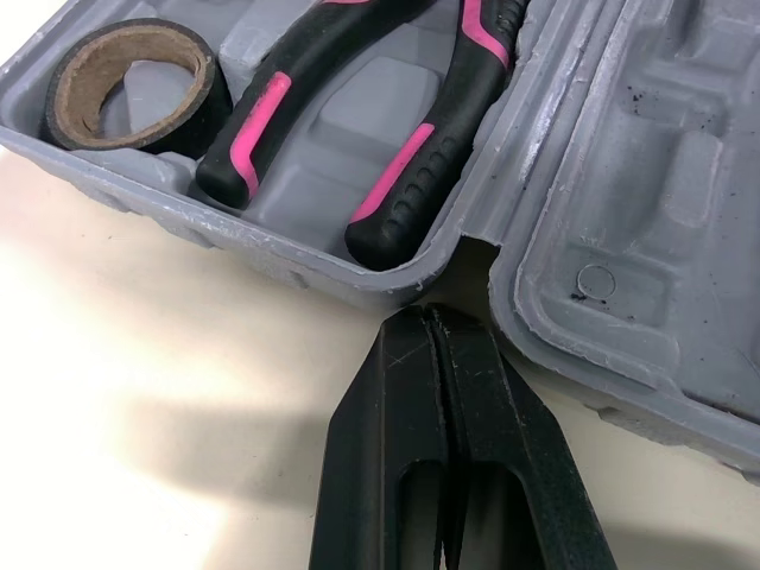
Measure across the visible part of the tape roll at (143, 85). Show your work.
Physical span ≈ 4.1 cm
Edge pixels: (52, 79), (228, 92)
Apparent span = √((228 - 52)² + (92 - 79)²) = 176 px
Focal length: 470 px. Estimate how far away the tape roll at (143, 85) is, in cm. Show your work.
Depth = focal length · physical span / apparent span = 470 · 4.1 / 176 = 10.9 cm
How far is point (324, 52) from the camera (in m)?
0.108
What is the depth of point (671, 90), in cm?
10.6
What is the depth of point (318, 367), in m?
0.097
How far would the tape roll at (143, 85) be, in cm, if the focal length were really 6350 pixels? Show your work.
Depth = focal length · physical span / apparent span = 6350 · 4.1 / 176 = 147.9 cm
